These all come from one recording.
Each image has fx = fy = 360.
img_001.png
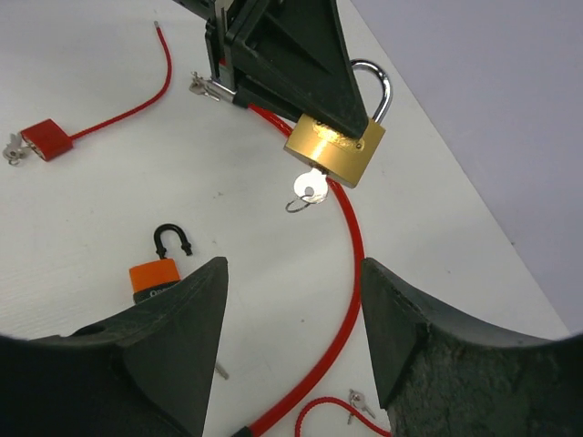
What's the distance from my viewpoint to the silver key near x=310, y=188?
It's about 0.205 m away.
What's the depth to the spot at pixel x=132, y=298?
Approximately 0.332 m.
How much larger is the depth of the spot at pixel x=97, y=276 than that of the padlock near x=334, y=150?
The spot at pixel x=97, y=276 sits 0.130 m further back.
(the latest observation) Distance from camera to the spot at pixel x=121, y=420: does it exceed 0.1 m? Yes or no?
No.
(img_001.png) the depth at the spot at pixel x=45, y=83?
0.392 m, roughly.
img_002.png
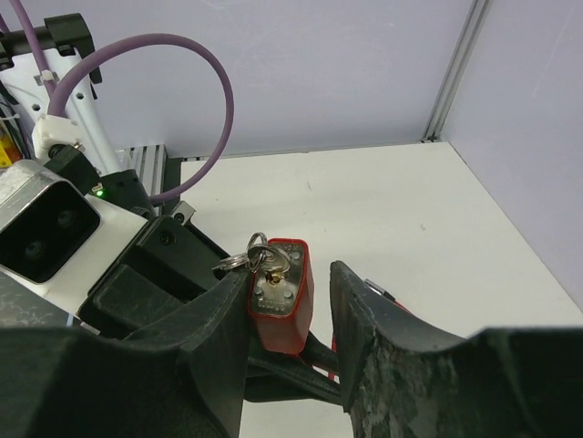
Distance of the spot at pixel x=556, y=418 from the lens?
Estimated at 0.030 m.
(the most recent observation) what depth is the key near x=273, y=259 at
Maybe 0.130 m.
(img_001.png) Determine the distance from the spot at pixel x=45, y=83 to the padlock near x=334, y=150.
Around 0.375 m.
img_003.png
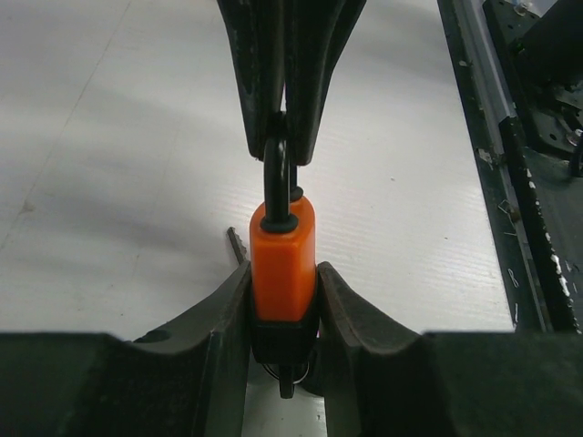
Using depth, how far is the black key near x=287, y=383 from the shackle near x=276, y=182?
approx 0.073 m
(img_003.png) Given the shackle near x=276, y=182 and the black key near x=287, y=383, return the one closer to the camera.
the shackle
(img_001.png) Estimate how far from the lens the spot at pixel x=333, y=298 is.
The spot at pixel x=333, y=298 sits about 0.413 m away.
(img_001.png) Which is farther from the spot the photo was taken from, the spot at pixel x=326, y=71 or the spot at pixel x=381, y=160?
The spot at pixel x=381, y=160 is the more distant one.
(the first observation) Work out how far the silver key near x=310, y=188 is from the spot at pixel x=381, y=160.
I'd say 0.375 m.
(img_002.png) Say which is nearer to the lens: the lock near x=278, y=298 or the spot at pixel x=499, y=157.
The nearer one is the lock near x=278, y=298.
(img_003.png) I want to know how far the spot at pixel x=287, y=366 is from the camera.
Roughly 0.118 m.
